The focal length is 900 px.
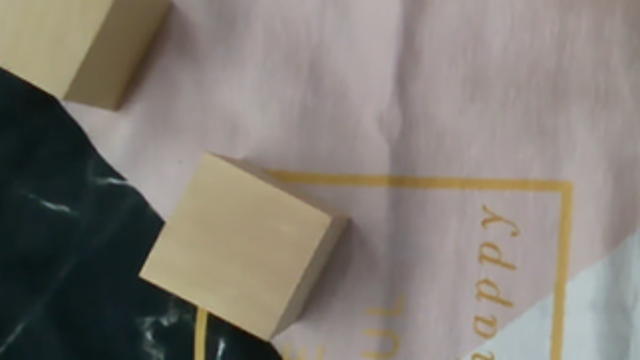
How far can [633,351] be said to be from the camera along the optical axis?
404 millimetres

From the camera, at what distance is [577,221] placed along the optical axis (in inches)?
16.14

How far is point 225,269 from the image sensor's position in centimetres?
37.6

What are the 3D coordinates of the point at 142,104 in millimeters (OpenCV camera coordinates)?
(-83, -36, 444)

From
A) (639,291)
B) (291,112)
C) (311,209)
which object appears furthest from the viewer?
(291,112)

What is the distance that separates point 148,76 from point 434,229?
15.4 centimetres

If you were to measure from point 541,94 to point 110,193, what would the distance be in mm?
210

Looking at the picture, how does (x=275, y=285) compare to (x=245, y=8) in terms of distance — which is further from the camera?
(x=245, y=8)

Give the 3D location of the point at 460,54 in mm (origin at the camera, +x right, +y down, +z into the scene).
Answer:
(66, -59, 421)

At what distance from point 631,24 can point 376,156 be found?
0.442 ft

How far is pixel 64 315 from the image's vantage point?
1.468 ft

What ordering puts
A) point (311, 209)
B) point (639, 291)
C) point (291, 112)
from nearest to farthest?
point (311, 209) → point (639, 291) → point (291, 112)

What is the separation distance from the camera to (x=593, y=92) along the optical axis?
41.0cm

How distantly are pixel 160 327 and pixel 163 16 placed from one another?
147 millimetres

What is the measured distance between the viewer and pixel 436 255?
1.380ft

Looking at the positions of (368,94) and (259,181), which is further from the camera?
(368,94)

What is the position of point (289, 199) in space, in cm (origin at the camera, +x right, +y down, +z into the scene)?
(-1.2, 0.8, 37.3)

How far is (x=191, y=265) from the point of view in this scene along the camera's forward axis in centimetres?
37.8

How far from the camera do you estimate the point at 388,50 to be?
1.398 ft

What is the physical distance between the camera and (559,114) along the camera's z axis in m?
0.413

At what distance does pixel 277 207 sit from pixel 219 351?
97 millimetres

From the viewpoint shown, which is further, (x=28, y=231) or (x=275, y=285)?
(x=28, y=231)

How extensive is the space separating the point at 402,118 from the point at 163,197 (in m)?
0.120
